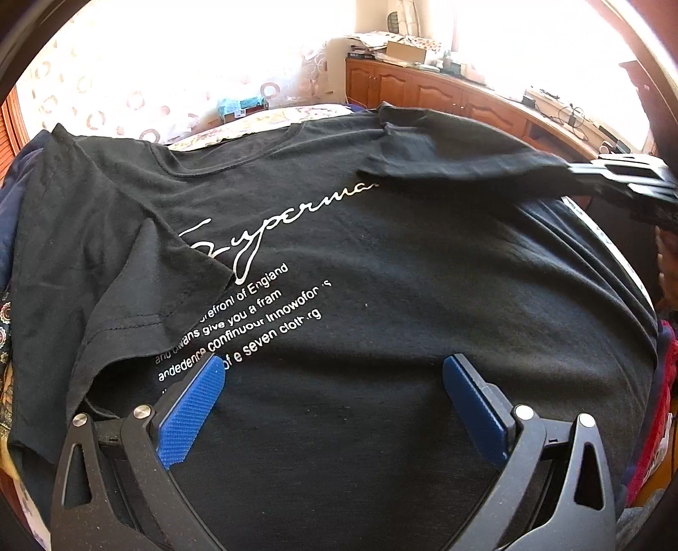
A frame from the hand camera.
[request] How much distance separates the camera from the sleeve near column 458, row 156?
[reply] 20.0 centimeters, roughly.
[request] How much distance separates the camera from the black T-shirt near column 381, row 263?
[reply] 14.4 centimeters, roughly.
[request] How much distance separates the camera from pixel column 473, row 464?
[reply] 8.2 centimeters, roughly.
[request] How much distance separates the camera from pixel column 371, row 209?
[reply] 17.2 centimeters, roughly.
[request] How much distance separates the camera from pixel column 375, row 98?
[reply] 153.7 centimeters, roughly.
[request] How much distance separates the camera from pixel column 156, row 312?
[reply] 11.9 centimeters, roughly.
